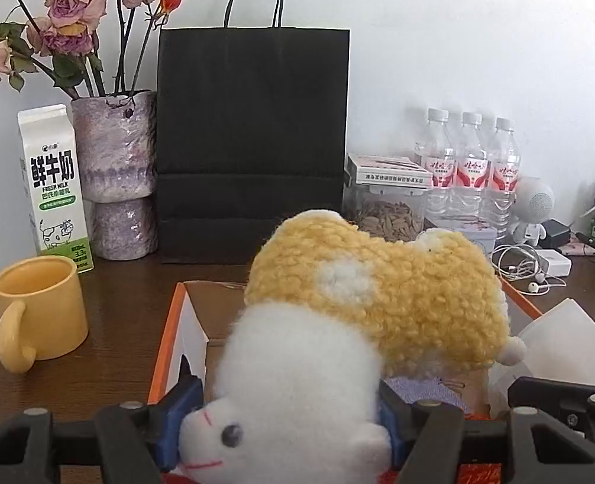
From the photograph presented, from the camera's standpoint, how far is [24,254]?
0.71 metres

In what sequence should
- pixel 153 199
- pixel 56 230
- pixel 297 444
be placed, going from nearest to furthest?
1. pixel 297 444
2. pixel 56 230
3. pixel 153 199

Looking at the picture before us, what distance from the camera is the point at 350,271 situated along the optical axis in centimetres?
13.7

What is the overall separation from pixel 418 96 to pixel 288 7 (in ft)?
0.81

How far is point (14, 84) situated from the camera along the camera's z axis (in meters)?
0.46

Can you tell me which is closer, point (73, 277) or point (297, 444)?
point (297, 444)

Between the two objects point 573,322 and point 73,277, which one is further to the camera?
point 73,277

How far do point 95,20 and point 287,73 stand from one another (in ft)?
0.83

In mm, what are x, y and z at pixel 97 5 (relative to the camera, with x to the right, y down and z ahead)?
(-225, -277, 419)

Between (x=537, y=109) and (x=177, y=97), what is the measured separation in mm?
607

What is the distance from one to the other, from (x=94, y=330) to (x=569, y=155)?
0.84 meters

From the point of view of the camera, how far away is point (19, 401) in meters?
0.32

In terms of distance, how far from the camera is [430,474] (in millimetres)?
68

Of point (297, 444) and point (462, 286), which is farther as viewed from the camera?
point (462, 286)

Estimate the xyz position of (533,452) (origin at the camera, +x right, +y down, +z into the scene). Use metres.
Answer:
(0.047, 0.041, 0.071)

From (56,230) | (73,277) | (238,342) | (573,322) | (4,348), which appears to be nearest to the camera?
(238,342)

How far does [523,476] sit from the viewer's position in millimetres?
63

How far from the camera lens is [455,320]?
0.14m

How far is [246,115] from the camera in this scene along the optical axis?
56.4cm

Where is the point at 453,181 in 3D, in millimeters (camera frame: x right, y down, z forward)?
(251, -99, 678)

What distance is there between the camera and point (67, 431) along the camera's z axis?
84 millimetres

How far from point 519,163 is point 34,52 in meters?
0.81

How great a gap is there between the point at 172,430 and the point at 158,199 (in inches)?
20.71
